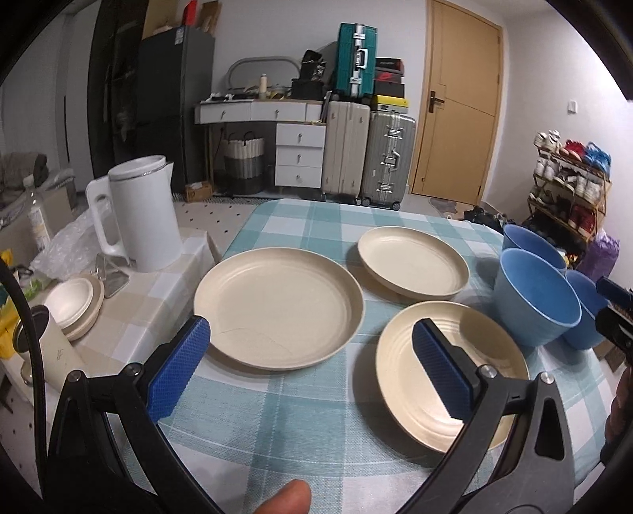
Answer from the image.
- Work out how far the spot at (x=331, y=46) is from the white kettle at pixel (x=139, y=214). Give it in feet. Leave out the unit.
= 7.9
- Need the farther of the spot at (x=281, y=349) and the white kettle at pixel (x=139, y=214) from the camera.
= white kettle at pixel (x=139, y=214)
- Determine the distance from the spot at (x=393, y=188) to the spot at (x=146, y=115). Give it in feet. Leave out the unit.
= 8.8
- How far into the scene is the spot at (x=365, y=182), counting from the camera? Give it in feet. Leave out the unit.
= 6.9
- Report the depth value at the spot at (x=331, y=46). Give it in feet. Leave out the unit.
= 5.8
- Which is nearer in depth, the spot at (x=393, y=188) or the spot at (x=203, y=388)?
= spot at (x=203, y=388)
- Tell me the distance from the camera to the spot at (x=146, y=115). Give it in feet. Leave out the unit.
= 6.1
